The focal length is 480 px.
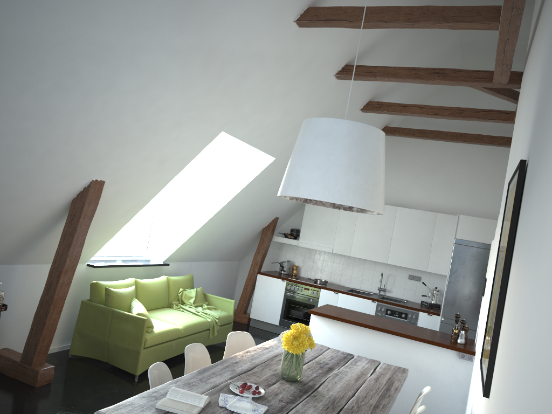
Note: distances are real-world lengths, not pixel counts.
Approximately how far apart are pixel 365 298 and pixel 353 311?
1.73 metres

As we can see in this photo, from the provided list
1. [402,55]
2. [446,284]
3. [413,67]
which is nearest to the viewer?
[413,67]

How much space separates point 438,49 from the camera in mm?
6510

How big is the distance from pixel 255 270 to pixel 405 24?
520cm

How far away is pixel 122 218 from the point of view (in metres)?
4.99

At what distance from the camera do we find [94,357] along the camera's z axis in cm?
499

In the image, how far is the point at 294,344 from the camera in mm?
3031

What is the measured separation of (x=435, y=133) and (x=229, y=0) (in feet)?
15.9

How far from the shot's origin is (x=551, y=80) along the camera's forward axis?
195cm

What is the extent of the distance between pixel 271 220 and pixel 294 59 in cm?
390

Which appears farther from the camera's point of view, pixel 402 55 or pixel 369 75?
pixel 402 55

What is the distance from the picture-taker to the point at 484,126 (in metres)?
7.55

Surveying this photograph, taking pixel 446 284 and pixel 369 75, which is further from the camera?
pixel 446 284

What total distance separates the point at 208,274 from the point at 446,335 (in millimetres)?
4034

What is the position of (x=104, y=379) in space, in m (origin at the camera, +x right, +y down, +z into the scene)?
(-1.65, 1.66, 4.60)

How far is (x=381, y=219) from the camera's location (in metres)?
7.55

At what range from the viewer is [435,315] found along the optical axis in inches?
270

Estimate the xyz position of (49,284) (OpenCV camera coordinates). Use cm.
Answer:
(-199, 69, 421)

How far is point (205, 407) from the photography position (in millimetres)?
2451

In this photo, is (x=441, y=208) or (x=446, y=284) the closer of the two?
(x=446, y=284)

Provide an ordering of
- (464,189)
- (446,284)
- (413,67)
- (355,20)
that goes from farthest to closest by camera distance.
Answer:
(464,189) > (446,284) > (413,67) > (355,20)

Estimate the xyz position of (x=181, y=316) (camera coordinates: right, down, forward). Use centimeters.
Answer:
(-114, 133, 578)

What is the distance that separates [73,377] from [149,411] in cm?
265
